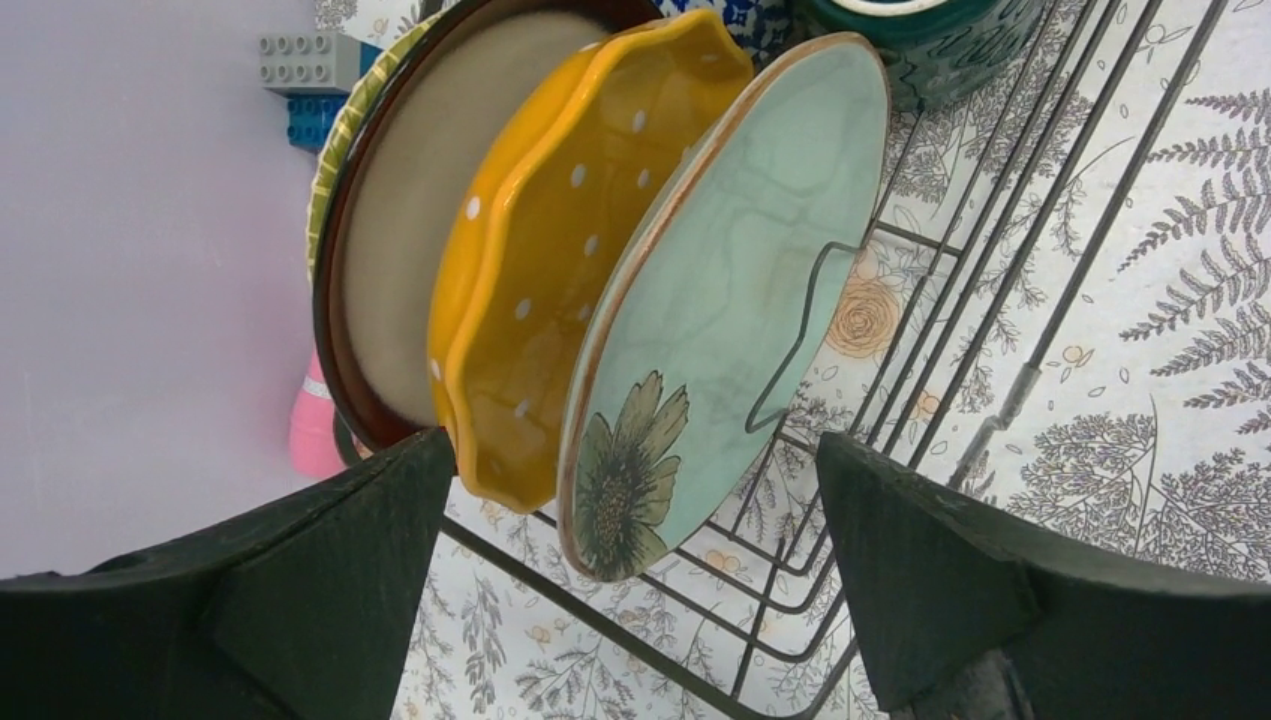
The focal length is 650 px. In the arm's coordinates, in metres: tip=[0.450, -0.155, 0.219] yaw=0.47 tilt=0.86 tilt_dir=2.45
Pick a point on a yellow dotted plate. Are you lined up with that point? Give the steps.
Yellow dotted plate: at (585, 156)
Spot straight below the gripper: (766, 380)
Offset right in the picture ≈ -0.042 m
Offset up in the picture ≈ 0.079 m
Picture right, in the arm's axes = (cos(yaw), sin(yaw)) = (cos(0.47), sin(0.47)) = (0.892, 0.453)
Picture up, in the arm's axes = (-sin(yaw), cos(yaw)) = (-0.453, 0.892)
Move = offset right × picture right + offset up × picture up = -0.042 × (0.892, 0.453) + 0.079 × (-0.453, 0.892) = (-0.073, 0.051) m
New position = tip + move = (0.450, -0.155) + (-0.073, 0.051) = (0.377, -0.104) m
Distance to move = √((-0.073)² + 0.051²) = 0.089 m
Lined up (within 0.02 m)? 0.089 ≥ 0.02, so no
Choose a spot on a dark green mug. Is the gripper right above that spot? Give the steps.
Dark green mug: at (946, 41)
Spot straight below the gripper: (766, 380)
Offset right in the picture ≈ 0.063 m
Offset up in the picture ≈ 0.119 m
Picture right, in the arm's axes = (cos(yaw), sin(yaw)) = (cos(0.47), sin(0.47)) = (0.892, 0.453)
Picture up, in the arm's axes = (-sin(yaw), cos(yaw)) = (-0.453, 0.892)
Move = offset right × picture right + offset up × picture up = 0.063 × (0.892, 0.453) + 0.119 × (-0.453, 0.892) = (0.002, 0.135) m
New position = tip + move = (0.450, -0.155) + (0.002, 0.135) = (0.452, -0.020) m
Distance to move = √(0.002² + 0.135²) = 0.135 m
Lined up (within 0.02 m)? 0.135 ≥ 0.02, so no
